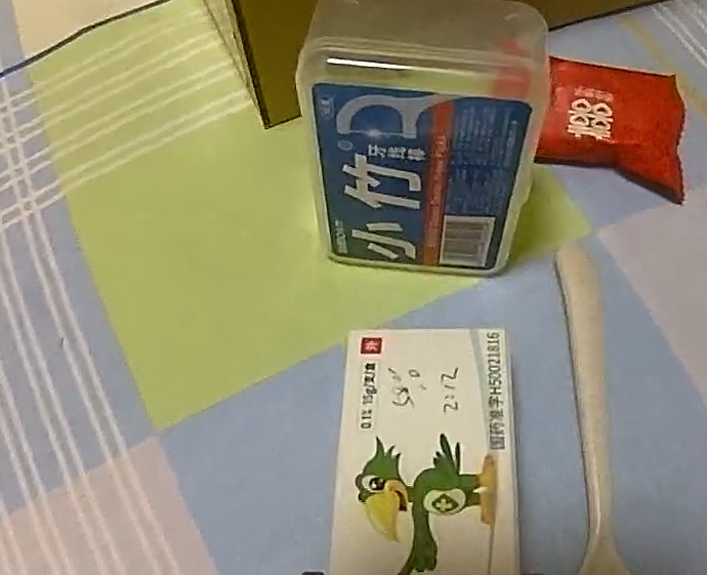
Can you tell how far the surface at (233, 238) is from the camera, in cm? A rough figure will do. Approximately 23 centimetres.
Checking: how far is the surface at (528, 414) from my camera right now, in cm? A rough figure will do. Approximately 20 centimetres.
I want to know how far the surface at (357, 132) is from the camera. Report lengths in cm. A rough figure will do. Approximately 17 centimetres.
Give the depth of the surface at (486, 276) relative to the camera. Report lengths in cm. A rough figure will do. Approximately 22 centimetres.
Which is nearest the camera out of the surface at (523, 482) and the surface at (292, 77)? The surface at (523, 482).
